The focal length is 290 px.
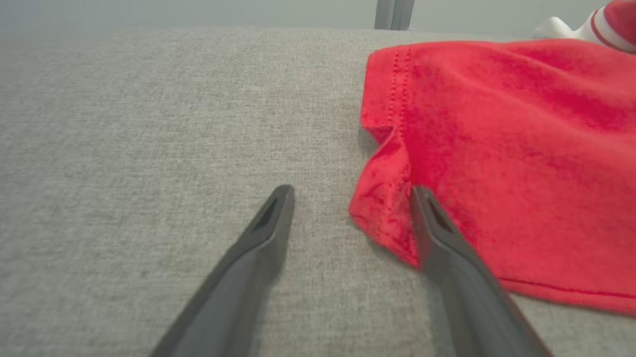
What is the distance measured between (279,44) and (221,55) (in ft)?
0.127

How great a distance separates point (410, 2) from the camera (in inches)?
19.95

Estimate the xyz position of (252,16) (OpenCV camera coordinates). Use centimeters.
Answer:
(-11.2, -28.2, 50.6)

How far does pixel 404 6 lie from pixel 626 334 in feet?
1.883

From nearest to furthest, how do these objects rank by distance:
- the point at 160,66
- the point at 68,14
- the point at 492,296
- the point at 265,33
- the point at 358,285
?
the point at 492,296, the point at 358,285, the point at 160,66, the point at 265,33, the point at 68,14

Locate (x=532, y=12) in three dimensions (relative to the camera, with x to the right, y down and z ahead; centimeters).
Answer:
(42.1, -32.9, 51.7)

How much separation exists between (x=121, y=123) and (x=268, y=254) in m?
0.102

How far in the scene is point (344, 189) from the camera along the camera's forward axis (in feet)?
0.359

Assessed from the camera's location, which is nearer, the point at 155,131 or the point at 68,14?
the point at 155,131

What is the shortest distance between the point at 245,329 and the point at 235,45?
0.179 metres

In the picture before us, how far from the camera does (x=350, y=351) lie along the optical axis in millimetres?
75

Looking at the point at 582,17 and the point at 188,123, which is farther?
the point at 582,17

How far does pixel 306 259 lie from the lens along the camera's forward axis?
3.60 inches

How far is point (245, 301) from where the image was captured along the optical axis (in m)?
0.069

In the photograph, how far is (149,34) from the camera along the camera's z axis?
204 millimetres

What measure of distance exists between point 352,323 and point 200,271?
4.7 centimetres

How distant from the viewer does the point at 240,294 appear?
6.9cm

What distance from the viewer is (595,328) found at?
0.076 metres

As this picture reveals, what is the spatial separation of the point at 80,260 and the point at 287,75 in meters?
0.126

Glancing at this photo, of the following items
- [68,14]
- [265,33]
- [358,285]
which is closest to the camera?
[358,285]

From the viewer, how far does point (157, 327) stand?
0.080 m

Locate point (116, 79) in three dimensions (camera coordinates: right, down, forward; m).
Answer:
(-0.107, -0.053, 0.161)

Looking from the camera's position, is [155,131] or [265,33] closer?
[155,131]
